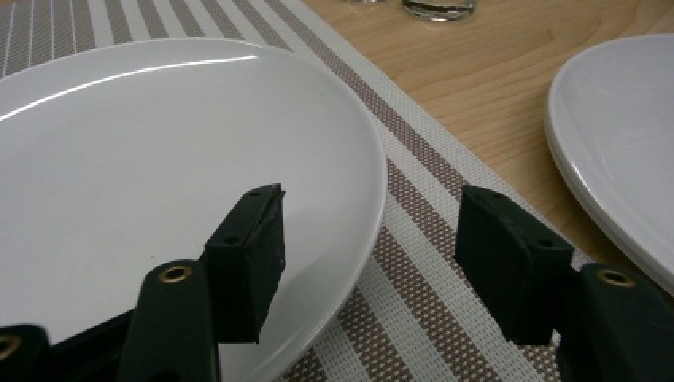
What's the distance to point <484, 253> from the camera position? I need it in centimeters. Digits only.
8.4
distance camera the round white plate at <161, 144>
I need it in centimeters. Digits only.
16.1
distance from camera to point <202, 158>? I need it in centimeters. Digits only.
15.5
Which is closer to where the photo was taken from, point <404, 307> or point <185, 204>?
point <404, 307>
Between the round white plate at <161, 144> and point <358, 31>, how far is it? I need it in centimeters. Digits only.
15.7
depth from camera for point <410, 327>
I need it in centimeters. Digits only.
11.2
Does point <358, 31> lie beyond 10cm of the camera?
yes
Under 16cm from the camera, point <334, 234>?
yes
